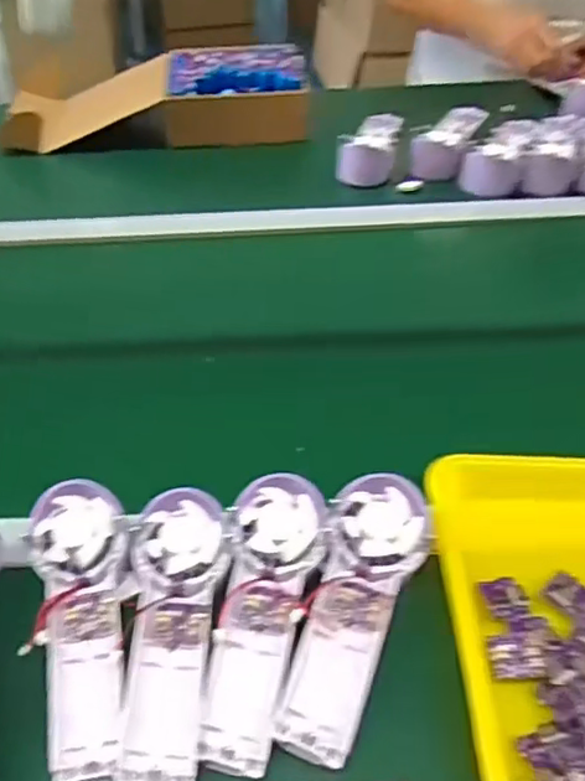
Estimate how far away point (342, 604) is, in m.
0.422
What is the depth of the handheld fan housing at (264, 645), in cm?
43.7
